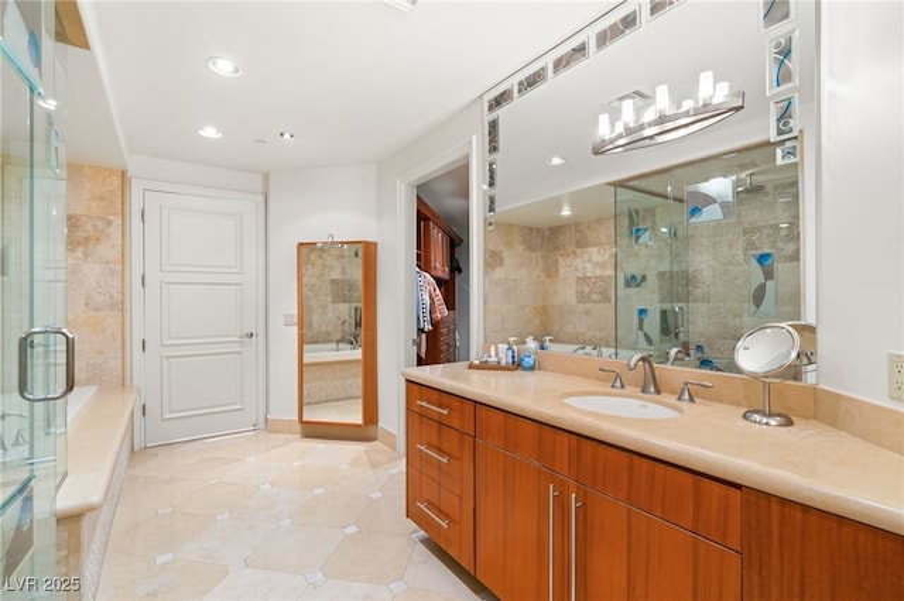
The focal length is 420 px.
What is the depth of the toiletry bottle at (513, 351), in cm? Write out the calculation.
Edge pixels: (512, 336), (512, 365)
Physical size ≈ 15.7 cm
Apparent size = 365 − 336 = 29 px
Depth = focal length × physical size ÷ apparent size = 420 × 15.7 ÷ 29 = 227.4 cm
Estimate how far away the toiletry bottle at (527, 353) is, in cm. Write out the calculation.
Edge pixels: (527, 335), (527, 371)
Physical size ≈ 18.6 cm
Apparent size = 371 − 335 = 36 px
Depth = focal length × physical size ÷ apparent size = 420 × 18.6 ÷ 36 = 217.0 cm
